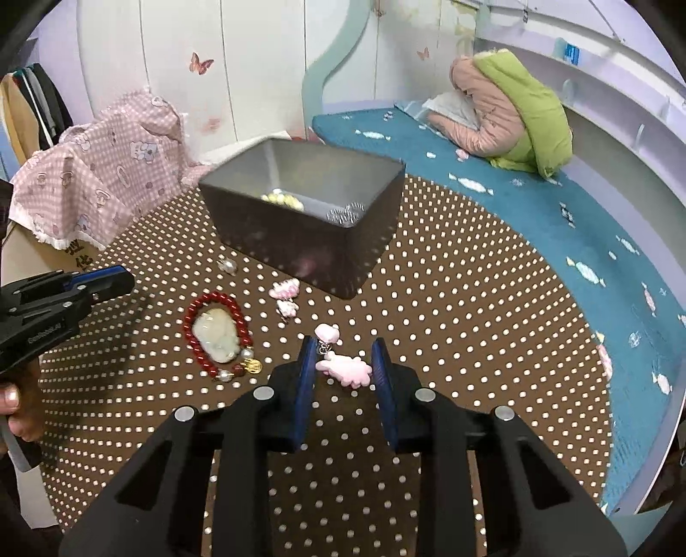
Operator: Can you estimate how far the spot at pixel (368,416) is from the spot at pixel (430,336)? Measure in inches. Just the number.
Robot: 2.7
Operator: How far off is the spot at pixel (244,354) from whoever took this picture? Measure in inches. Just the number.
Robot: 6.2
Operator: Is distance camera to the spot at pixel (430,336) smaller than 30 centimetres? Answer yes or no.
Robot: Yes
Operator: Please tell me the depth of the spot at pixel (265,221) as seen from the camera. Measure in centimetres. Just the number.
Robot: 16.9
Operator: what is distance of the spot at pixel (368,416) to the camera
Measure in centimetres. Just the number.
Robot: 13.8
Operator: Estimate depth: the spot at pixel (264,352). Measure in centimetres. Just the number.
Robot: 16.4
